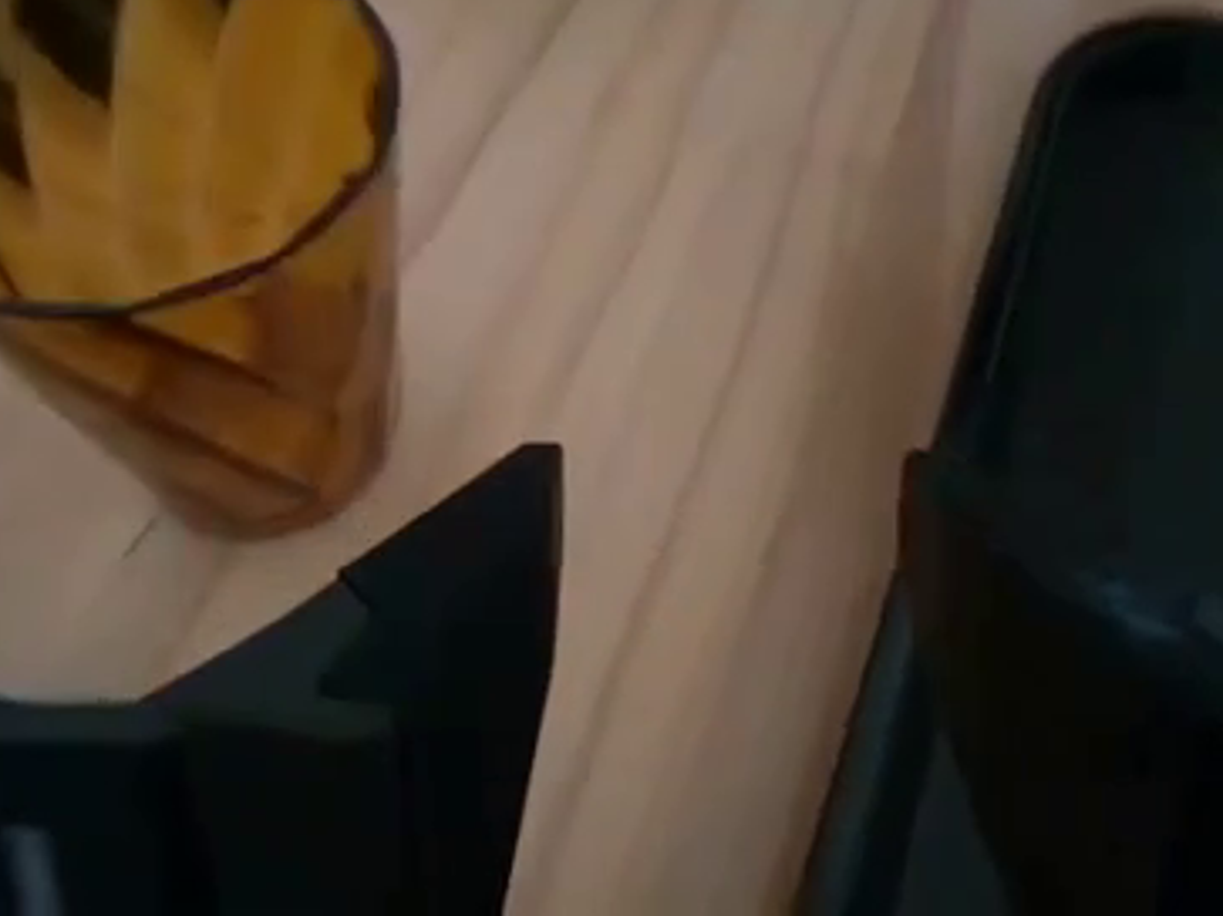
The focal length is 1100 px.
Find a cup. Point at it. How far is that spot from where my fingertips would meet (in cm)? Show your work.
Where the fingertips would meet: pixel (753, 512), depth ≈ 11.0 cm
Cup: pixel (143, 210), depth ≈ 22.8 cm
Forward = object depth − fingertip depth = 22.8 − 11.0 = 11.8 cm
Right of the fingertips ≈ -11.7 cm
Down from the fingertips ≈ -4.2 cm
Total distance = √(forward² + right² + down²) = √(11.8² + (-11.7)² + (-4.2)²) = 17.1 cm
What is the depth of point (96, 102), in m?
0.212
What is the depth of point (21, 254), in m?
0.202
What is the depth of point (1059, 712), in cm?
7.6
